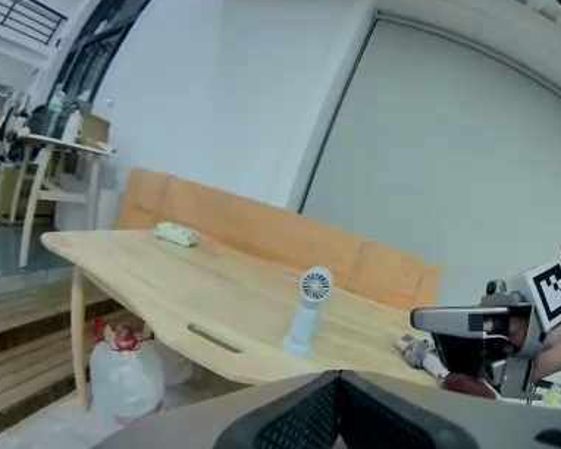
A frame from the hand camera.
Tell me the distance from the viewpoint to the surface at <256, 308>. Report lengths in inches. About 22.0 in.
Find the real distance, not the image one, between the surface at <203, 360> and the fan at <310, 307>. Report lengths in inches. About 8.2 in.
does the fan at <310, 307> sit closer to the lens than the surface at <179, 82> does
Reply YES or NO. YES.
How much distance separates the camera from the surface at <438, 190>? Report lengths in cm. About 105.0 cm.
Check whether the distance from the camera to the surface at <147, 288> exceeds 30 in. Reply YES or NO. NO.
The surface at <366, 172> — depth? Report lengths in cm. About 121.4 cm.
